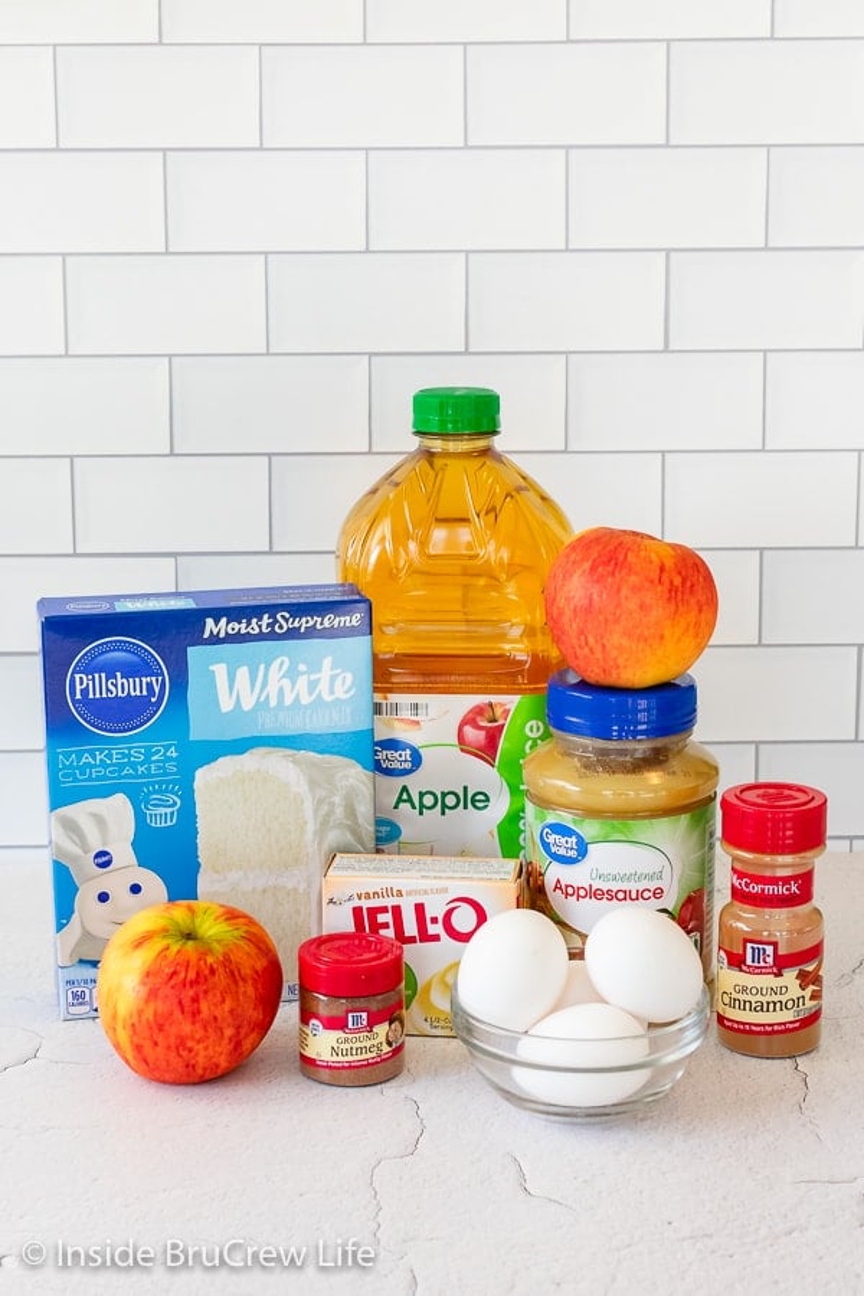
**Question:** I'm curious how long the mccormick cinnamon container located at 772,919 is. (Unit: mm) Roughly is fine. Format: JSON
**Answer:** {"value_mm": 114}

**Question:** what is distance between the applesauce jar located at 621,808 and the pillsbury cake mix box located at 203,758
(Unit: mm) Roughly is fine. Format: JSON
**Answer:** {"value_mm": 183}

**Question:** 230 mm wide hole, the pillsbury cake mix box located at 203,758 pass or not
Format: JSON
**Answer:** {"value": true}

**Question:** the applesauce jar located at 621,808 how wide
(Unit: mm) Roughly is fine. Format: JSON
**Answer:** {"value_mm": 81}

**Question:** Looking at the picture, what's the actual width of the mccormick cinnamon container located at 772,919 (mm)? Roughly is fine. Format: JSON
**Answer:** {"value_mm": 42}

